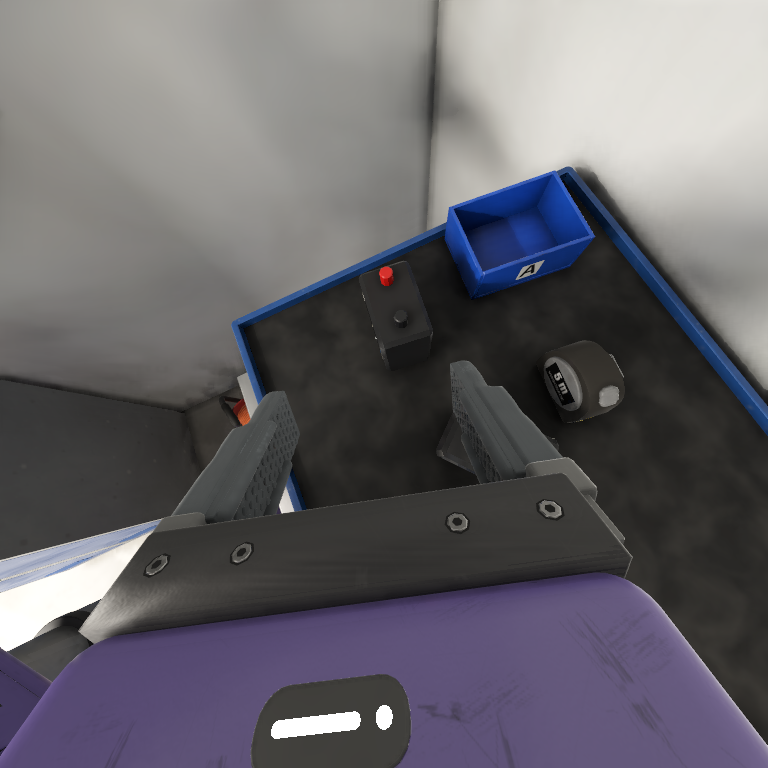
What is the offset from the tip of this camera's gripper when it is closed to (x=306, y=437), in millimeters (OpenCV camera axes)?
(-79, 51, 175)

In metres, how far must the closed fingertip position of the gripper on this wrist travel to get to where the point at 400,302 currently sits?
0.141

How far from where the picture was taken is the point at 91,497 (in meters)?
0.851

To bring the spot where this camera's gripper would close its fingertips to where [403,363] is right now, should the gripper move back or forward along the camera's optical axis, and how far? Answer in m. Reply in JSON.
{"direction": "forward", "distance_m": 0.163}

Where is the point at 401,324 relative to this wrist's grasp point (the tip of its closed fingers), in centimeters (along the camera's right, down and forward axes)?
(2.2, -5.9, 9.8)

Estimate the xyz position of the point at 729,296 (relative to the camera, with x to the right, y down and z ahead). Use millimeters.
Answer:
(337, -85, 288)

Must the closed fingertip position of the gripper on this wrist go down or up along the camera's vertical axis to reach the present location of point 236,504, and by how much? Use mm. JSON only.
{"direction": "down", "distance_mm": 28}

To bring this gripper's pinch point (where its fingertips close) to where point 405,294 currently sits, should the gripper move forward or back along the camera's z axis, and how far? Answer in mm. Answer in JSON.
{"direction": "forward", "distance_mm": 114}

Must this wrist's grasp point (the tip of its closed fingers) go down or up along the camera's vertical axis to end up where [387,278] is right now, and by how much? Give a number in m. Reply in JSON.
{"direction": "up", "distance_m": 0.101}

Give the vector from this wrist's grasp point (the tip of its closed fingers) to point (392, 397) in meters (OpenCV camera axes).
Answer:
(0.016, 0.007, 0.175)

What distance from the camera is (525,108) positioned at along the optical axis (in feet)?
1.351

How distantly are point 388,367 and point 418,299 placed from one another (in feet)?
0.274

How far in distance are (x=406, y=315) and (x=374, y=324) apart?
33 millimetres

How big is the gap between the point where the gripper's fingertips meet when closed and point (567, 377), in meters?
0.203

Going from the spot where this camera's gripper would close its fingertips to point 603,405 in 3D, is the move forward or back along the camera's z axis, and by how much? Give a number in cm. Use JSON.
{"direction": "forward", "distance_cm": 9.6}

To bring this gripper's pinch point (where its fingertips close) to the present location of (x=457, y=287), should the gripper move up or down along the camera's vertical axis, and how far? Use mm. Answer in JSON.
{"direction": "up", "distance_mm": 123}

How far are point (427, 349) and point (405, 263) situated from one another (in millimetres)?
83

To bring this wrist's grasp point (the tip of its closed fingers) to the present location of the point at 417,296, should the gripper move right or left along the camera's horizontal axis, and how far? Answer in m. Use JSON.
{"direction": "right", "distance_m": 0.037}

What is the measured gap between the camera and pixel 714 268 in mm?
290

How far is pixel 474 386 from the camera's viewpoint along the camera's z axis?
0.120 m
